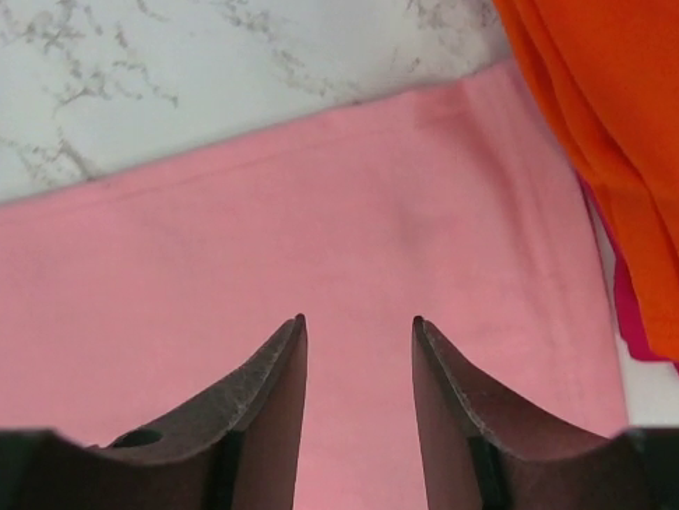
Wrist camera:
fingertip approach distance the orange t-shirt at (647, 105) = 52 millimetres
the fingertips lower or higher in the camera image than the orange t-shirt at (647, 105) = lower
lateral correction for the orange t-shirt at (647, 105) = right
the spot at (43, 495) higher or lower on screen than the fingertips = lower
